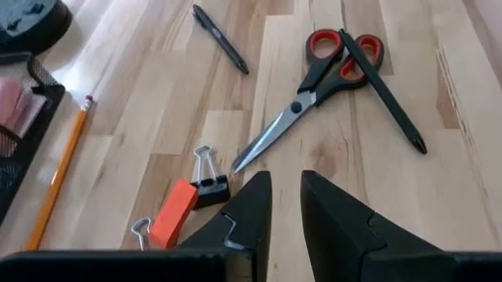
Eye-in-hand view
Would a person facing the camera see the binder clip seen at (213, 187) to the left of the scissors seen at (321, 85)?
no
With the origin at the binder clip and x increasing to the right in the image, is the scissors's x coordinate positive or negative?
positive
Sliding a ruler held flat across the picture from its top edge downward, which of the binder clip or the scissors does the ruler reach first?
the scissors
